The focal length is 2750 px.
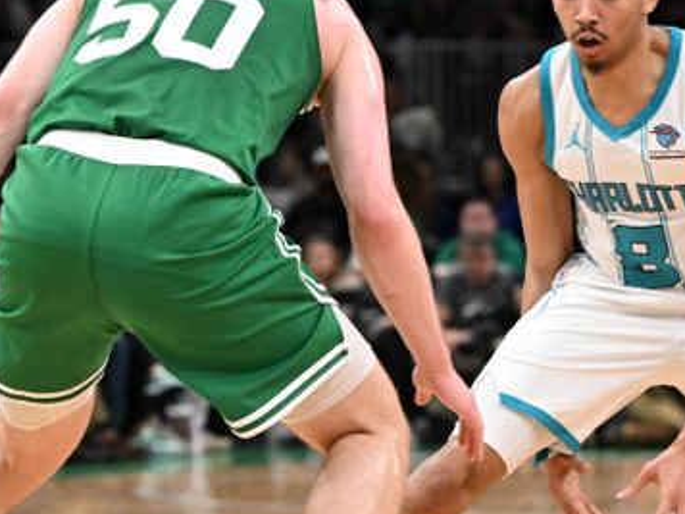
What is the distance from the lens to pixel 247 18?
5759 millimetres

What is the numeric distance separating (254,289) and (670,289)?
1684 mm

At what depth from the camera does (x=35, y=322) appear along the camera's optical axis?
5.70 meters

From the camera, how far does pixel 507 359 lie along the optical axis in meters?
6.89

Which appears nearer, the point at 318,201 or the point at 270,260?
the point at 270,260

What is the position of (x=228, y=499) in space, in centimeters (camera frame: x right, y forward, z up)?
(-61, 1468, -130)

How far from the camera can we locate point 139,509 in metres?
14.2

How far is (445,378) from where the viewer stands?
18.5 feet

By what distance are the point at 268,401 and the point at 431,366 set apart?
0.35m

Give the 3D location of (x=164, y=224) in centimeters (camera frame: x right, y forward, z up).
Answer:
(-36, 558, 7)

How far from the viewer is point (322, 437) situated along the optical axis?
5862 mm

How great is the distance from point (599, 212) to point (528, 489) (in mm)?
8424

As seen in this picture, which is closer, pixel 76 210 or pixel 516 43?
pixel 76 210

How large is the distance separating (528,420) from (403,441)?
0.98m

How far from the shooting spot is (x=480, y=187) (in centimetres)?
2247

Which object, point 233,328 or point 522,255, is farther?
point 522,255

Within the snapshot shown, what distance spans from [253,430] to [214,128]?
0.63m

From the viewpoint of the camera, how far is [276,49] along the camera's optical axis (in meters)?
5.76

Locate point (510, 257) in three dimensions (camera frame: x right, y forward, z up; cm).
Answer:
(119, 1936, 0)

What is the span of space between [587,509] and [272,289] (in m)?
1.38

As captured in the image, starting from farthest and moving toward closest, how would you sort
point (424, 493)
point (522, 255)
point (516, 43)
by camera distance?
point (516, 43) > point (522, 255) > point (424, 493)

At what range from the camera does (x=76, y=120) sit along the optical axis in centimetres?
574

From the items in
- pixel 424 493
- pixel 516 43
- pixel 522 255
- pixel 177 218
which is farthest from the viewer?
pixel 516 43
